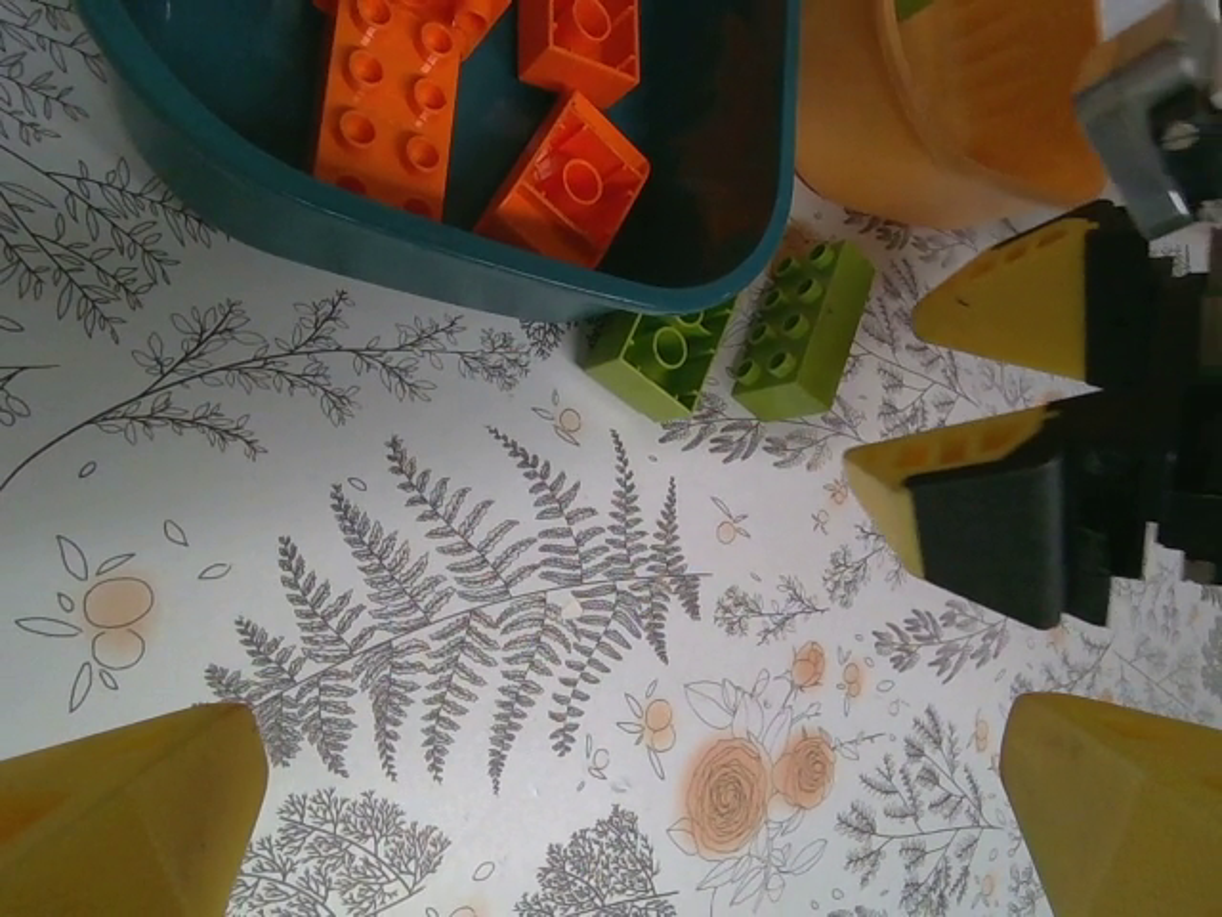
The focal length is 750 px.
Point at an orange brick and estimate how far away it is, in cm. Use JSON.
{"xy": [569, 191], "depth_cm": 20.7}
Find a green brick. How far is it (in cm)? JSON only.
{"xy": [795, 354], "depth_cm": 25.3}
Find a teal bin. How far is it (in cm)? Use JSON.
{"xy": [218, 75], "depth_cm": 17.9}
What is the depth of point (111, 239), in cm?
16.6
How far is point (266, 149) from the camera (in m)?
0.184
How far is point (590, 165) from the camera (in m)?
0.219
